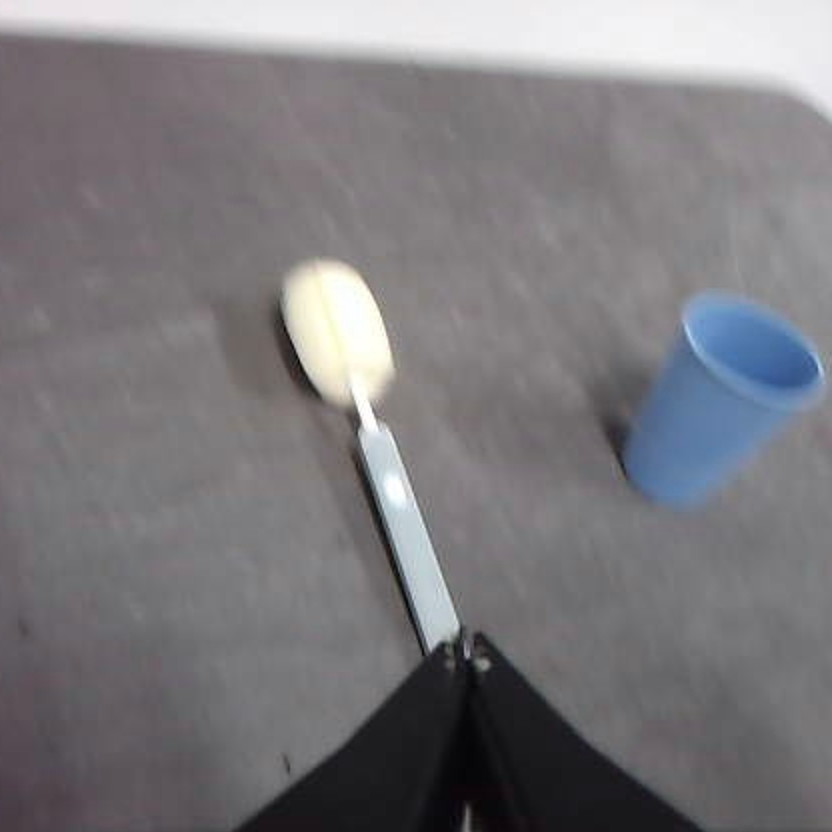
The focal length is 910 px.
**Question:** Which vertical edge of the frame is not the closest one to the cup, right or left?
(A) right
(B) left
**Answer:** B

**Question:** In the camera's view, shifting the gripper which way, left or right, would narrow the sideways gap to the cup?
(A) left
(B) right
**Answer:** B

